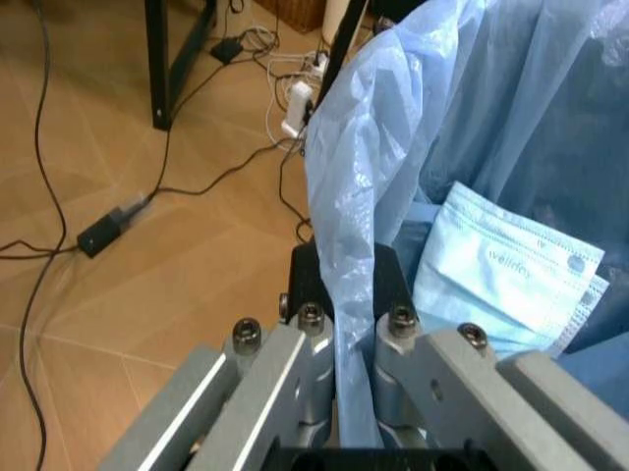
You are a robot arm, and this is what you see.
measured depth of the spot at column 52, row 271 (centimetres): 79.6
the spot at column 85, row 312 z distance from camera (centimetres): 77.0
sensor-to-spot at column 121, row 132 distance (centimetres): 108.8
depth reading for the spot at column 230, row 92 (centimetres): 137.5
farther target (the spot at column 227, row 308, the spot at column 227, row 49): spot at column 227, row 49
